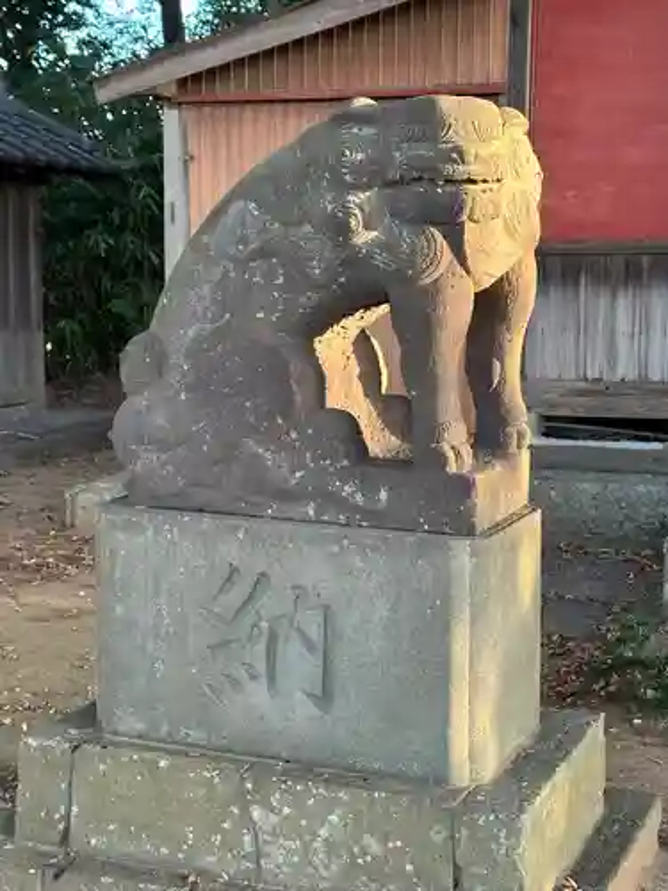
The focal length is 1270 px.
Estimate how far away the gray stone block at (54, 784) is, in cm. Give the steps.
Endpoints: (90, 701), (52, 849)
Actual size ≈ 41.9 cm
Size in the image = √((90 - 52)² + (849 - 701)²) = 153 px
Distance = focal length × actual size / size in the image = 1270 × 41.9 / 153 = 347.8 cm
